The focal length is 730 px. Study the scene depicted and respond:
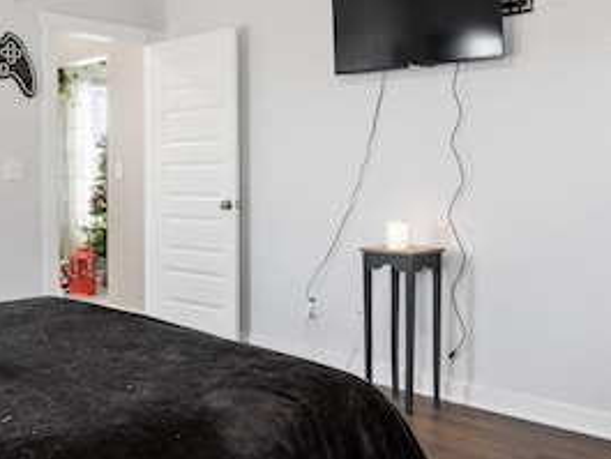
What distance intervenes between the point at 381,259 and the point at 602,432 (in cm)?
119

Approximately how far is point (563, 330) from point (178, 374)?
241 centimetres

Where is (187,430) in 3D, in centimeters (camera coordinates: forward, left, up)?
(131, 21, -35)

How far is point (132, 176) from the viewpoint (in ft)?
18.8

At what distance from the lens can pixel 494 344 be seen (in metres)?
3.73

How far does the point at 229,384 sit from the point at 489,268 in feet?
7.94

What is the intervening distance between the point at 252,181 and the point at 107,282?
8.56 feet

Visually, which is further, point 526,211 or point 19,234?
point 19,234

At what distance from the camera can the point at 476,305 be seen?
377 centimetres

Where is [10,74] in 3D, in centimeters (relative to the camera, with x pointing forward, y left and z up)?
(416, 177, 92)

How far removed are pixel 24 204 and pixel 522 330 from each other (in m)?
2.84

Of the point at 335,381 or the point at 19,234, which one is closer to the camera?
the point at 335,381

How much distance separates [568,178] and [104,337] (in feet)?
7.72

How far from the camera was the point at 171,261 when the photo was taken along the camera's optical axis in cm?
491

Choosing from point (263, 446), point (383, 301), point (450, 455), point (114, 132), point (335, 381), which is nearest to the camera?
point (263, 446)

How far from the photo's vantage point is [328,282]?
14.2 ft

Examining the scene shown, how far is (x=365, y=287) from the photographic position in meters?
3.79

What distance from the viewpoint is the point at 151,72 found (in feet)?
16.3

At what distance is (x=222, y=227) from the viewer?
4624 millimetres

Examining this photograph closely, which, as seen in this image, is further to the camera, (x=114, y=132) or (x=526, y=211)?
(x=114, y=132)

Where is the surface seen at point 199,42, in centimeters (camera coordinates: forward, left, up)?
(467, 70, 122)

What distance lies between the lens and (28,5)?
4224mm

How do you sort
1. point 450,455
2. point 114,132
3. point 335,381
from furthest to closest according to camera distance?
point 114,132 → point 450,455 → point 335,381
